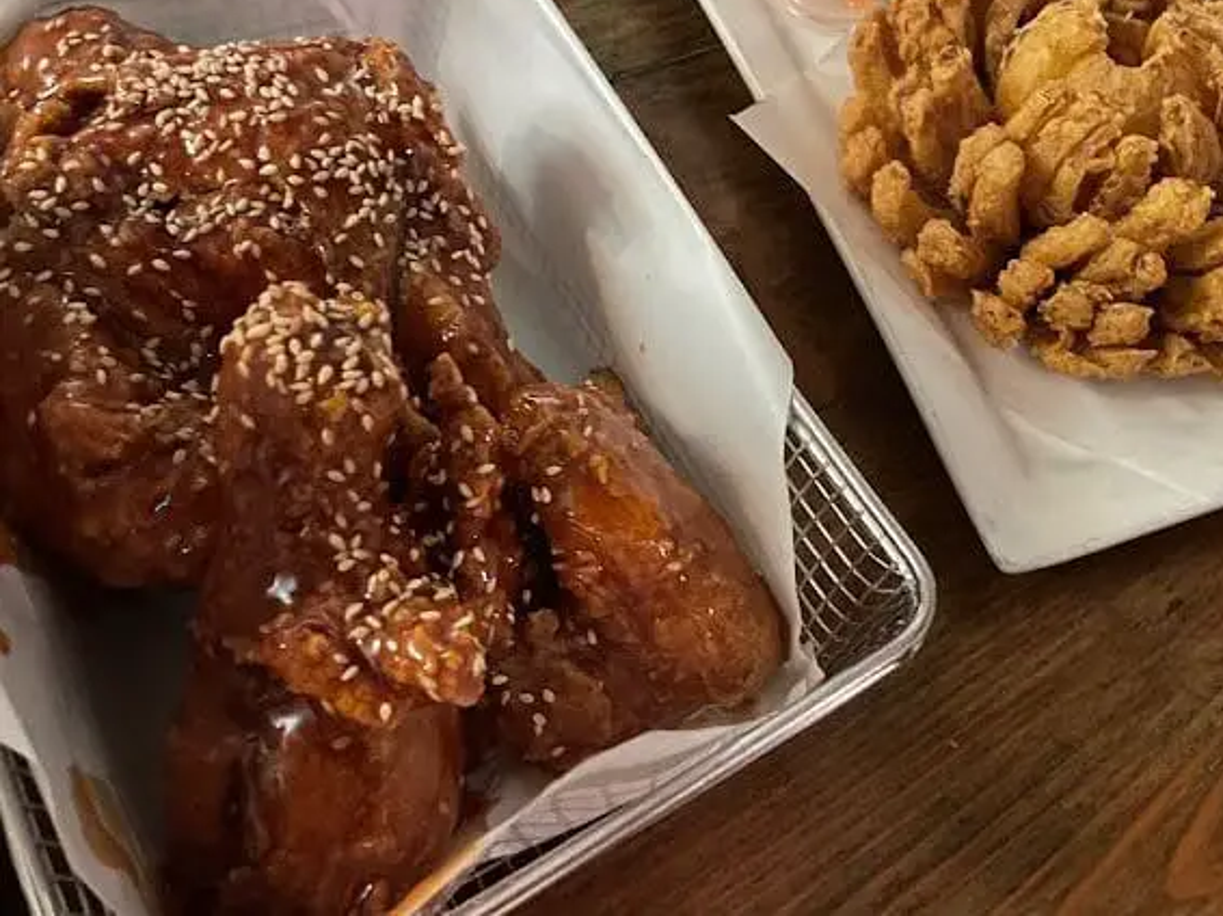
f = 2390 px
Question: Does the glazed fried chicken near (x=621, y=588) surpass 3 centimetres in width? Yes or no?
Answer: yes

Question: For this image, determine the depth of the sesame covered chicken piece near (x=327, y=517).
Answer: 51.1 centimetres

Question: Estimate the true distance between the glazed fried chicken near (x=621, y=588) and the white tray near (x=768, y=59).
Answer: 23.3 centimetres

